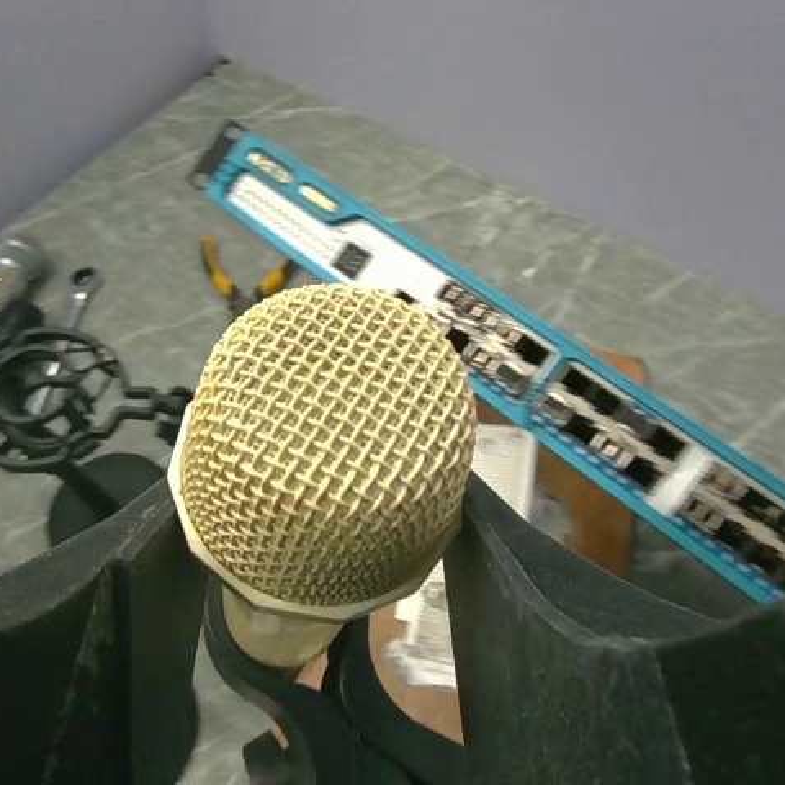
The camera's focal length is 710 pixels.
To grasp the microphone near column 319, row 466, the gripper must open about 5.1 cm.
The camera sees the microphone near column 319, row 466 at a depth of 10.0 cm.
